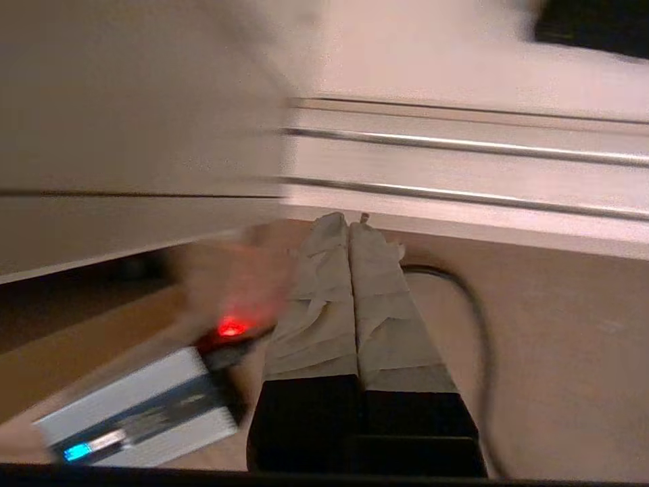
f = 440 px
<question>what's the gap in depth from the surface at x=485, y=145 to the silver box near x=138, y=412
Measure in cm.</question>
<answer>8.8</answer>
